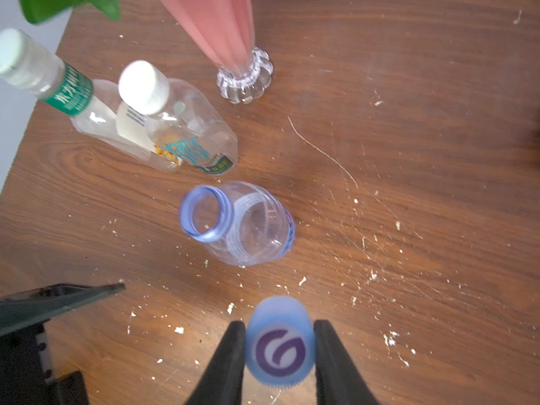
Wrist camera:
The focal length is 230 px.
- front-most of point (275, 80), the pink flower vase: the pink flower vase
